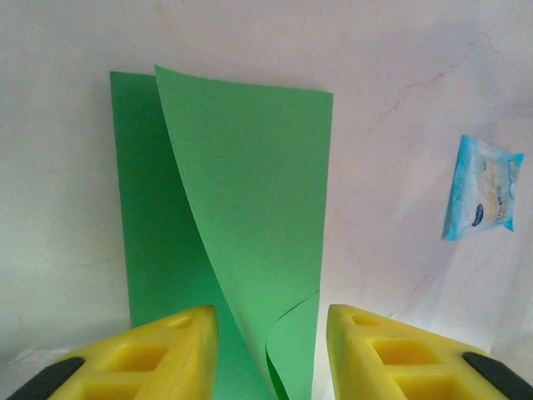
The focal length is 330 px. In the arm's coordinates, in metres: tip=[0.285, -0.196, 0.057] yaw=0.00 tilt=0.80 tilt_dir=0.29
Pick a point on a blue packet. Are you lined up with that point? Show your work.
Blue packet: pixel (481, 197)
Going straight down, the gripper lands at: (196, 276)
Error right in the picture ~ 0.296 m
Error up in the picture ~ -0.021 m (measured in the arm's xy plane; from this camera angle, the point appears above the landing spot)
Picture right, in the arm's axes = (cos(yaw), sin(yaw)) = (cos(0.00), sin(0.00)) = (1.000, 0.000)
Picture up, in the arm's axes = (-sin(yaw), cos(yaw)) = (0.000, 1.000)
Move = error right * picture right + error up * picture up = 0.296 * (1.000, 0.000) + (-0.021) * (0.000, 1.000) = (0.296, -0.021) m
Goal = tip + move = (0.285, -0.196) + (0.296, -0.021) = (0.581, -0.217) m
Length of the move = sqrt(0.296**2 + (-0.021)**2) = 0.297 m
Lined up (within 0.02 m)? 0.297 >= 0.02, so no
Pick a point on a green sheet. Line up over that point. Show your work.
Green sheet: pixel (251, 143)
Going straight down, the gripper lands at: (196, 276)
Error right in the picture ~ 0.025 m
Error up in the picture ~ 0.047 m
Picture right, in the arm's axes = (cos(yaw), sin(yaw)) = (cos(0.00), sin(0.00)) = (1.000, 0.000)
Picture up, in the arm's axes = (-sin(yaw), cos(yaw)) = (0.000, 1.000)
Move = error right * picture right + error up * picture up = 0.025 * (1.000, 0.000) + 0.047 * (0.000, 1.000) = (0.025, 0.047) m
Goal = tip + move = (0.285, -0.196) + (0.025, 0.047) = (0.310, -0.149) m
Length of the move = sqrt(0.025**2 + 0.047**2) = 0.053 m
Lined up before the move (within 0.02 m)? 0.053 >= 0.02, so no
